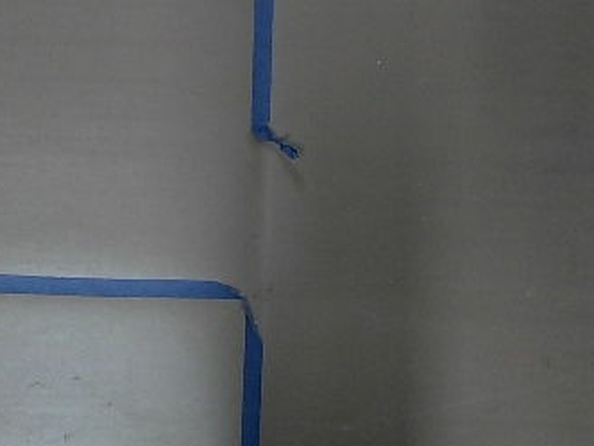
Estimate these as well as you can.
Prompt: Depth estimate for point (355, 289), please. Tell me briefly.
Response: From the lens, point (355, 289) is about 0.454 m away.

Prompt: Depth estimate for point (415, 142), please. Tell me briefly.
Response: From the lens, point (415, 142) is about 0.453 m away.

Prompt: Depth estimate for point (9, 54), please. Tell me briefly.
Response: From the lens, point (9, 54) is about 0.433 m away.

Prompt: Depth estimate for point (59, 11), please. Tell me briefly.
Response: From the lens, point (59, 11) is about 0.435 m away.

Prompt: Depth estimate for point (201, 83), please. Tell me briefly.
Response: From the lens, point (201, 83) is about 0.442 m away.

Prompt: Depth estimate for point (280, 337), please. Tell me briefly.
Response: From the lens, point (280, 337) is about 0.451 m away.

